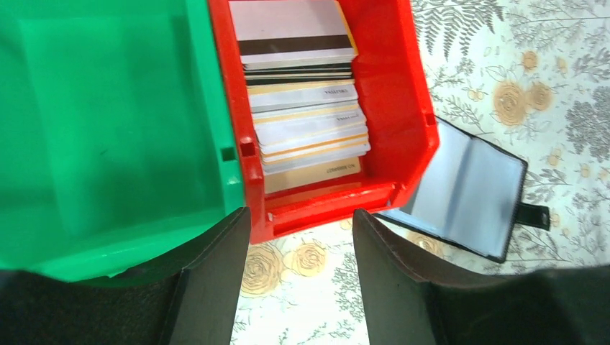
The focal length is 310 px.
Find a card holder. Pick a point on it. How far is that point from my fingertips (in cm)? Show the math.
Where the fingertips would meet: at (302, 214), depth ~ 14.9 cm
Card holder: at (465, 208), depth ~ 27.7 cm
Forward = object depth - fingertip depth = 27.7 - 14.9 = 12.8 cm
Right of the fingertips ~ 14.5 cm
Down from the fingertips ~ 1.1 cm
Total distance = sqrt(forward**2 + right**2 + down**2) = sqrt(12.8**2 + 14.5**2 + 1.1**2) = 19.4 cm
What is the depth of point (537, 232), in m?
0.311
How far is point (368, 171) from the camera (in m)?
0.256
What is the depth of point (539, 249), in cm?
31.1
